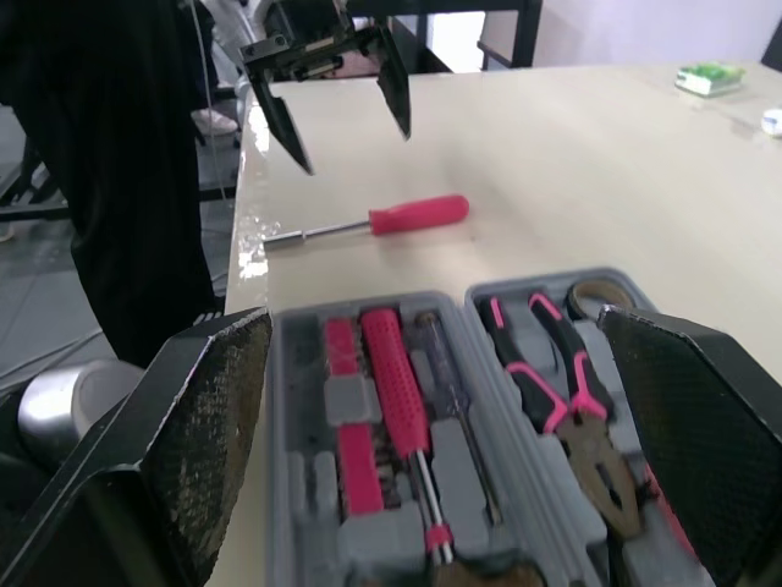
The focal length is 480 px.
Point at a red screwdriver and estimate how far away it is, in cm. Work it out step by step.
Pixel: (441, 210)
Opposite edges: (265, 242), (468, 206)
Span in pixels = √((468 − 265)² + (242 − 206)²) = 206 px
Actual span ≈ 17.5 cm
Depth = focal length × actual span / span in pixels = 480 × 17.5 / 206 = 40.8 cm
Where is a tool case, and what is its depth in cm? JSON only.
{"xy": [324, 541], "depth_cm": 21.4}
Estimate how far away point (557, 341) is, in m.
0.290
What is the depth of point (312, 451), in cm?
24.8
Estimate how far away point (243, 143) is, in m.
0.558
